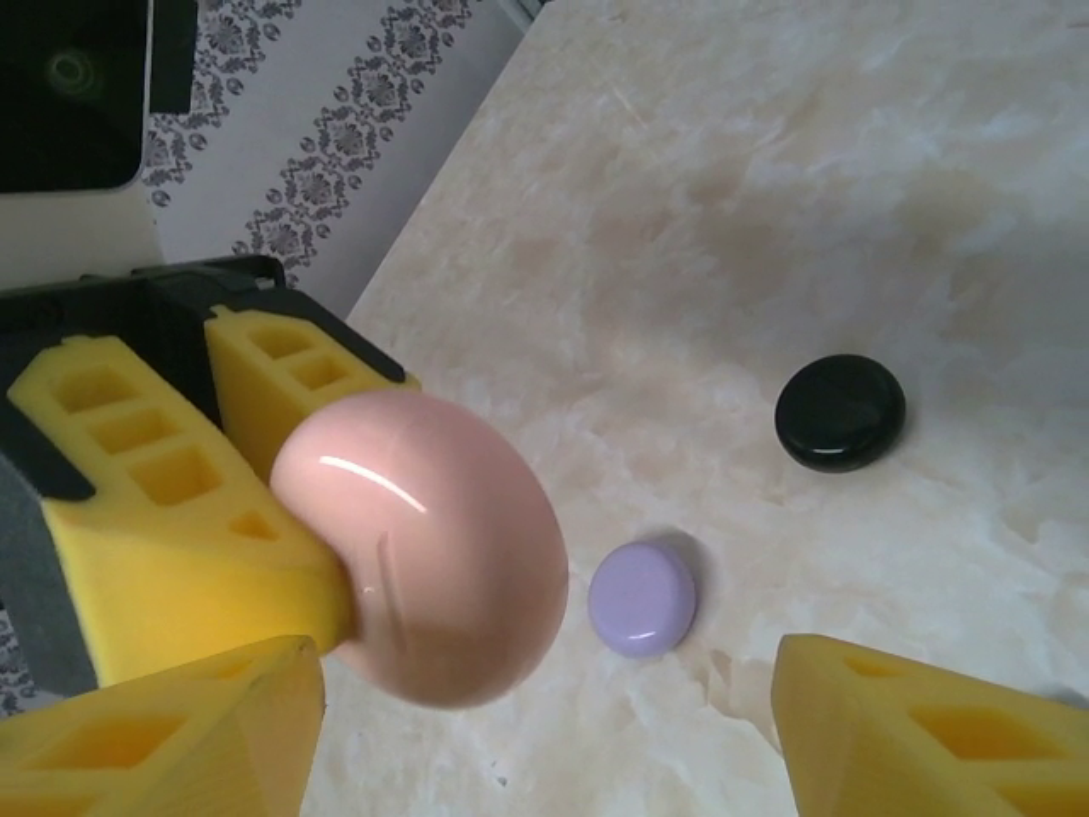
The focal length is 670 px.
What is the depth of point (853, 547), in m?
0.251
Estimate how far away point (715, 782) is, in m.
0.246
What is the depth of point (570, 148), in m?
0.511
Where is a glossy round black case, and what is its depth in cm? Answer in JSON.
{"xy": [841, 412], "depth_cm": 25.6}
